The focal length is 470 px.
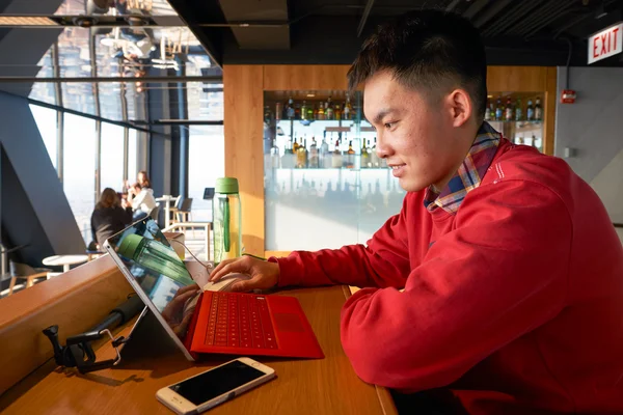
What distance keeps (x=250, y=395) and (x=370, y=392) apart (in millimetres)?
191

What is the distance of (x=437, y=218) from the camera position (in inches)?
43.2

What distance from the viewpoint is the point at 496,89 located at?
4570 mm

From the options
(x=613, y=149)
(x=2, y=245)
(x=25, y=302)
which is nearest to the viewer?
(x=25, y=302)

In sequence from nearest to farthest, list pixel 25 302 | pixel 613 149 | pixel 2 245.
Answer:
pixel 25 302 → pixel 613 149 → pixel 2 245

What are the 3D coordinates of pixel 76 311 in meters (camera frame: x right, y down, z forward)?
(-0.51, 0.23, 1.02)

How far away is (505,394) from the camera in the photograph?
0.87 metres

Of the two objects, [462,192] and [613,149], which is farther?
[613,149]

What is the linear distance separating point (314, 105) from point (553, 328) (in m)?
4.19

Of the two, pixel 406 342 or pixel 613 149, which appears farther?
pixel 613 149

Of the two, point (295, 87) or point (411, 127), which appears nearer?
point (411, 127)

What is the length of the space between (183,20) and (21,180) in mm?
5126

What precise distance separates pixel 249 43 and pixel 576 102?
10.6 feet

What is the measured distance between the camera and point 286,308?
115 cm

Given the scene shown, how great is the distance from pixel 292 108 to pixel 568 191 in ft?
13.5

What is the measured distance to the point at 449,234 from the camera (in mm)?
822

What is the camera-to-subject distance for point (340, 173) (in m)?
4.71

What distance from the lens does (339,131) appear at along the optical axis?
474 cm

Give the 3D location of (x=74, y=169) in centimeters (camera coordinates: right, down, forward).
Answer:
(-456, -73, 904)

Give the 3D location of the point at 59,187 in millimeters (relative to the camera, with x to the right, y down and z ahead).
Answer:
(-4066, -327, 7602)

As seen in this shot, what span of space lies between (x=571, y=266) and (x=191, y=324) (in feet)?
2.38

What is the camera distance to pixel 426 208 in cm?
115

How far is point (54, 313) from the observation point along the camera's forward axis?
93 cm
